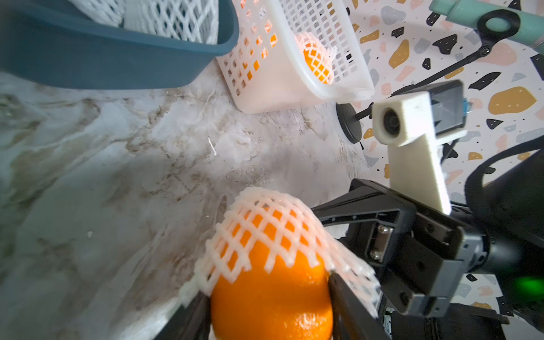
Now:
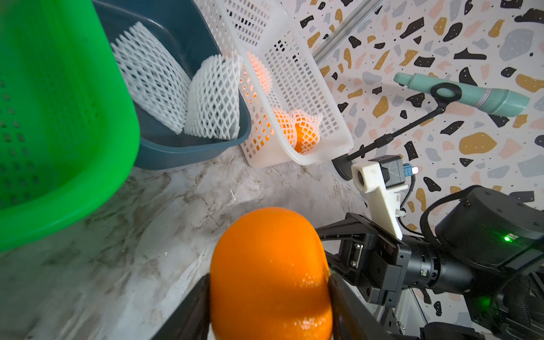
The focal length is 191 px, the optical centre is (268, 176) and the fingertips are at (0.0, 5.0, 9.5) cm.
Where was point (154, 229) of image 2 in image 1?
[64, 193]
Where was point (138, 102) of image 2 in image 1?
out of view
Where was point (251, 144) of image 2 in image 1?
[239, 70]
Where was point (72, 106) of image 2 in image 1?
out of view
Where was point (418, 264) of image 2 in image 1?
[474, 250]
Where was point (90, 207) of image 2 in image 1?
out of view
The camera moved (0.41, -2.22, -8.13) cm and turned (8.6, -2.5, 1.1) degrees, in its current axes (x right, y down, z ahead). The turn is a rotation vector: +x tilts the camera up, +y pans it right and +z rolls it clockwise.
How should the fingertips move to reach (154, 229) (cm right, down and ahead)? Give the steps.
Match in image 1: (64, 193)
Lens distortion: small
With the camera's turn undone = (64, 193) rotated by (-8.6, 2.5, -1.1) degrees = (77, 225)
Disparity in x = 77 − 154 = -77 px
Pixels from centre = 77 − 268 = -191 px
Depth = (focal length × move right − pixels from centre × move ahead) ÷ disparity = (191 × 0.41 − (-191) × (-8.13)) ÷ (-77) = (78.31 − 1552.83) ÷ (-77) = -1474.52 ÷ (-77) = 19.1 cm
Right of the camera ≈ -11.4 cm
Down from the camera ≈ 5.0 cm
Offset = (right, down, depth) − fingertips = (-11.4, 5.0, 19.1) − (0.0, 5.0, 9.5) = (-11.4, 0.0, 9.6) cm
Between the fingers? no
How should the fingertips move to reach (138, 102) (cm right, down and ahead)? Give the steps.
Match in image 1: out of view, so can't triangulate
Depth ≈ 20.1 cm
Right of the camera ≈ -13.7 cm
Down from the camera ≈ -7.3 cm
Offset = (right, down, depth) − fingertips = (-13.7, -7.3, 20.1) − (0.0, 5.0, 9.5) = (-13.7, -12.3, 10.6) cm
Between the fingers? no
